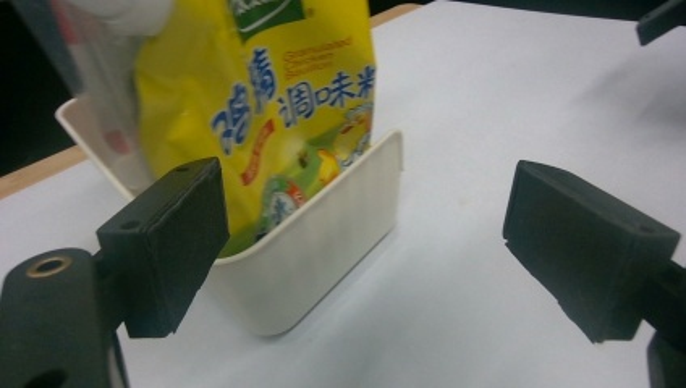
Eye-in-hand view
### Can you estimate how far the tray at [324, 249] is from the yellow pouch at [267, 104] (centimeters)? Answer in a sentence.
I get 8.6 cm.

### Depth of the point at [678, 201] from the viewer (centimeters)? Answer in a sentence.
The point at [678, 201] sits about 24.5 cm away.

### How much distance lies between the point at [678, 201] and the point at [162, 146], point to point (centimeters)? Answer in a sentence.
My estimate is 32.4 cm.

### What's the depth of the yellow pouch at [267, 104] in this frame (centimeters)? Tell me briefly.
Roughly 15.6 cm from the viewpoint.

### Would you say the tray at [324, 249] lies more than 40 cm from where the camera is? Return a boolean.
False

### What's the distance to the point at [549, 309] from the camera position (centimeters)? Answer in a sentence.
It's about 19.9 cm away.

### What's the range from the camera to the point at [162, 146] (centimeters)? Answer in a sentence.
I'd estimate 12.4 cm.

